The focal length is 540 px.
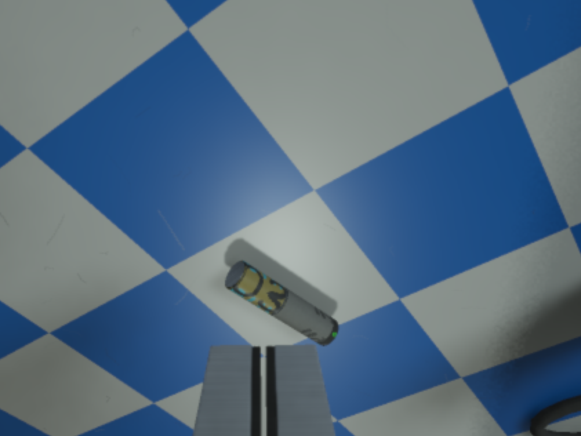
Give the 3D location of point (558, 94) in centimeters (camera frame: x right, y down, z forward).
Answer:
(6.8, -3.2, 14.5)

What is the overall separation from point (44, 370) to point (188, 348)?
6.0 cm

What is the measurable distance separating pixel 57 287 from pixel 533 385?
192 mm

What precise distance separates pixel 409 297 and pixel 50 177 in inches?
4.85

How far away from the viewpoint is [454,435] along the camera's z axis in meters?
0.253

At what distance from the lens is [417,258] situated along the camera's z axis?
0.590ft

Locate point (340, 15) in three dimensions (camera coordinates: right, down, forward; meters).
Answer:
(0.011, -0.047, 0.129)

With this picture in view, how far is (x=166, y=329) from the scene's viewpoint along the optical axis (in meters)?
0.198

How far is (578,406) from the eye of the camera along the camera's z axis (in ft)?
0.756

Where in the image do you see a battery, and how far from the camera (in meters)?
[280, 302], 0.177 meters

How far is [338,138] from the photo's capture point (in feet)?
0.491

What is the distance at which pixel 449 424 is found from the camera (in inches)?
9.71

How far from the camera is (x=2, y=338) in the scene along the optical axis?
198mm

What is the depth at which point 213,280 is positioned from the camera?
0.183m
